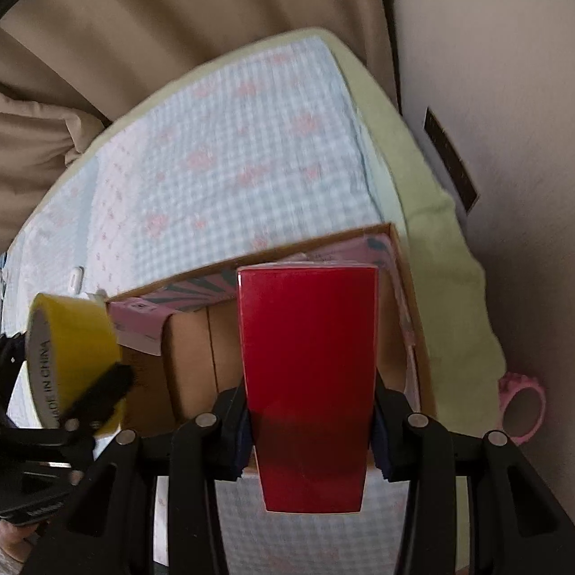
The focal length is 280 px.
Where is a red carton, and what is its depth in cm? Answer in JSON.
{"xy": [309, 386], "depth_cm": 8.3}
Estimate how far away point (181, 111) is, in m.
0.40
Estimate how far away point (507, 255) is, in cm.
38.1
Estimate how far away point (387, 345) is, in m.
0.26
